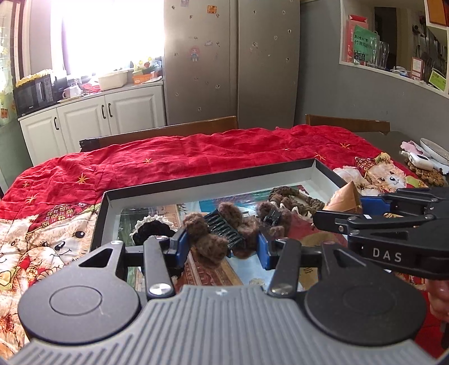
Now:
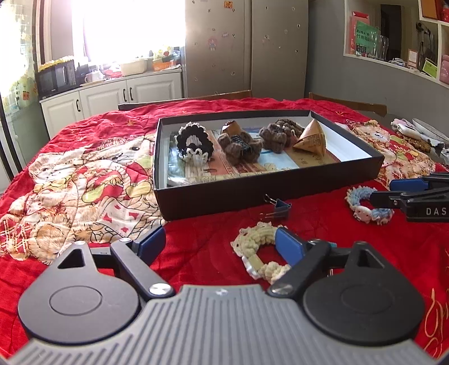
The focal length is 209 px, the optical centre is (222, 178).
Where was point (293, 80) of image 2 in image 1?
[284, 91]
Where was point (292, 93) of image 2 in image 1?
[283, 107]
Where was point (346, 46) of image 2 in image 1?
[342, 53]
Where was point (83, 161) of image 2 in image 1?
[26, 246]
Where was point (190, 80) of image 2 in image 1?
[171, 96]
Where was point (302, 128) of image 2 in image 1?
[305, 196]
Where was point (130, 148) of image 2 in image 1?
[74, 233]
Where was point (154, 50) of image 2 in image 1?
[134, 62]
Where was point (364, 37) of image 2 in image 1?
[363, 43]
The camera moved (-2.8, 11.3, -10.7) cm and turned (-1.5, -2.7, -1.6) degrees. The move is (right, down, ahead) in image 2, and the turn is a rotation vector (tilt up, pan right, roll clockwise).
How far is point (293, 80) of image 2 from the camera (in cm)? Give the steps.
In image 1: (284, 91)
Lens distortion: too large to triangulate
Estimated depth ≈ 138.8 cm
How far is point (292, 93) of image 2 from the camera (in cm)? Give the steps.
In image 1: (283, 107)
Lens distortion: too large to triangulate
Estimated depth ≈ 143.8 cm
